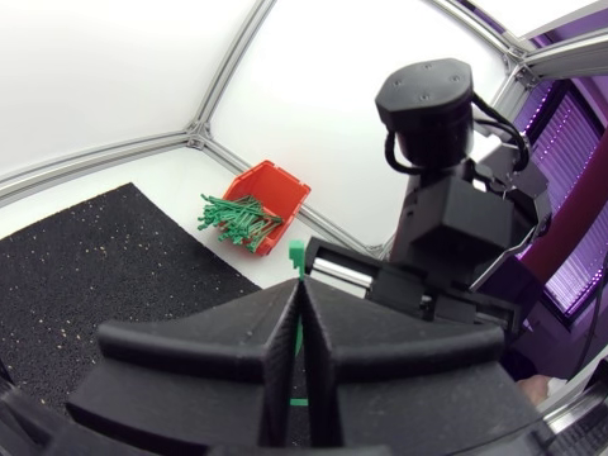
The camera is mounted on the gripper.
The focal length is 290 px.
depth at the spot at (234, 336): 0.047 m.
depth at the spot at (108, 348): 0.037 m.
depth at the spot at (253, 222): 0.615 m.
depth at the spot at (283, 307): 0.073 m.
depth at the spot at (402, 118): 0.154 m.
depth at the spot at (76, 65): 0.323 m.
